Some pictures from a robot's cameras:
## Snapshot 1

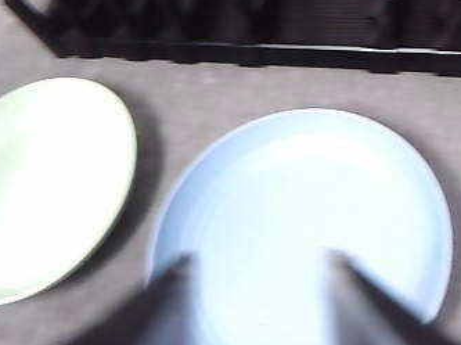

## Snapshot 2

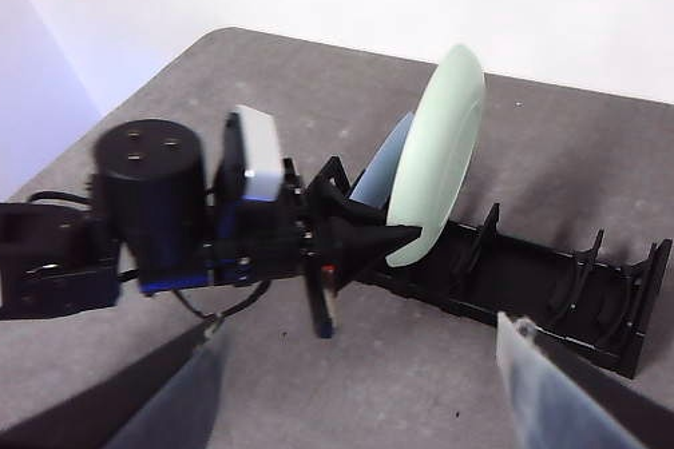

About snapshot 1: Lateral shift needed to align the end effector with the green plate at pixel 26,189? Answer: Left by 20.4 cm
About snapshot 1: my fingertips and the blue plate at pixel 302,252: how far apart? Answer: 28.7 cm
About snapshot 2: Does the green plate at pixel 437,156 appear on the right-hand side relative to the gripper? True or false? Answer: True
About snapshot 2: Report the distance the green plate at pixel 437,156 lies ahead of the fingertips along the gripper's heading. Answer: 34.0 cm
